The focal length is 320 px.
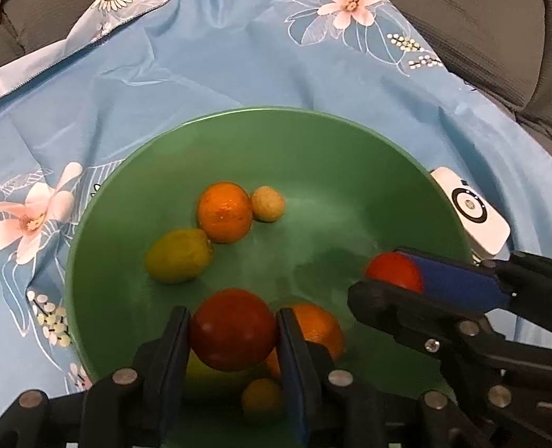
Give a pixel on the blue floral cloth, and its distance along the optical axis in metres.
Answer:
[184,52], 0.410 metres

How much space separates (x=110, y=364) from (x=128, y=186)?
4.06 inches

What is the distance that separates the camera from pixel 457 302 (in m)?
0.117

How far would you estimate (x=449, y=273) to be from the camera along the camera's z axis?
118 millimetres

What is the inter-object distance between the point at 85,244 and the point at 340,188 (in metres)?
0.170

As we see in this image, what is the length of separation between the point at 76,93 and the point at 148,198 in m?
0.284

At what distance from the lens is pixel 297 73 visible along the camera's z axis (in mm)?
389

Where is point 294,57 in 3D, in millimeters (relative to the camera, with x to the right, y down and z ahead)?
(32, -241, 422)

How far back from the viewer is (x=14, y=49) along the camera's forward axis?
0.327 metres

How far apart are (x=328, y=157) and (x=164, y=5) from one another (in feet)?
1.369

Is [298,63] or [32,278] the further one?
[298,63]

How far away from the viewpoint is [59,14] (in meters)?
0.346

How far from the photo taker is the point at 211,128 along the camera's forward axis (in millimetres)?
200

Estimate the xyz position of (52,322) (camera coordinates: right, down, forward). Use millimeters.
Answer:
(-133, 60, 152)

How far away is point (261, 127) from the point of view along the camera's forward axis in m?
0.209

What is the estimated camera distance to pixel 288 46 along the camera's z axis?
0.442 m

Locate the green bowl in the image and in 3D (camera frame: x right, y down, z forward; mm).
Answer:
(341, 130), at (43, -60, 200)

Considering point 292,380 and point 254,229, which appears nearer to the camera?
point 292,380

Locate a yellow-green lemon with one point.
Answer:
(177, 256)
